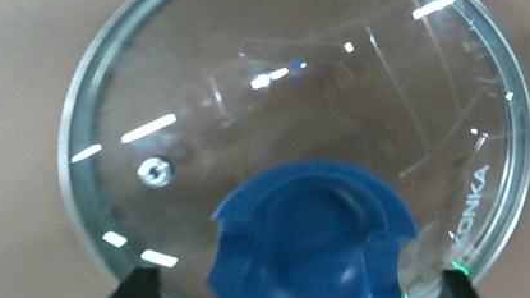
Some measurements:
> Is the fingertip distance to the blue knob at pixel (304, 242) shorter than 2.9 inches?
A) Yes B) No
A
